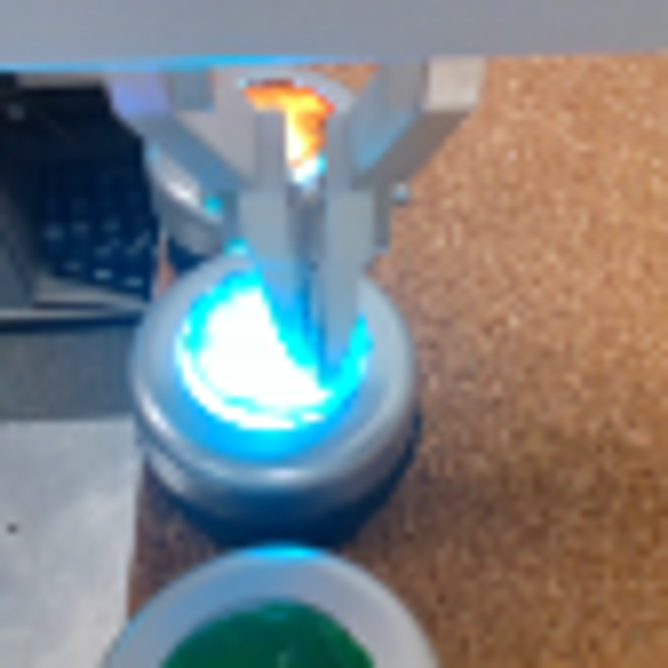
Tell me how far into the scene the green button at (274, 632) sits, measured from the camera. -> 15.2 cm
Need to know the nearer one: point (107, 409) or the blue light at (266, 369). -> the blue light at (266, 369)
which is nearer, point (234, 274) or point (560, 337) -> point (234, 274)
